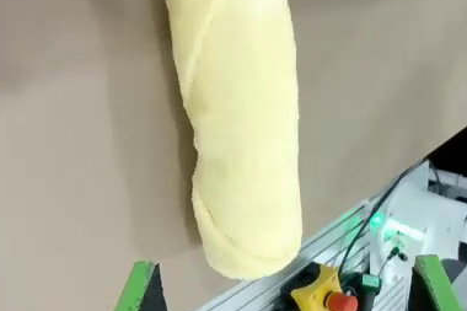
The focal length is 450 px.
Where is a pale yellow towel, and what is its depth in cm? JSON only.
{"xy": [230, 22], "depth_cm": 25.7}
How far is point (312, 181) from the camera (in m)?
0.44
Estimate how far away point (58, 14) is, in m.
0.24
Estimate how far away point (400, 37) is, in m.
0.51
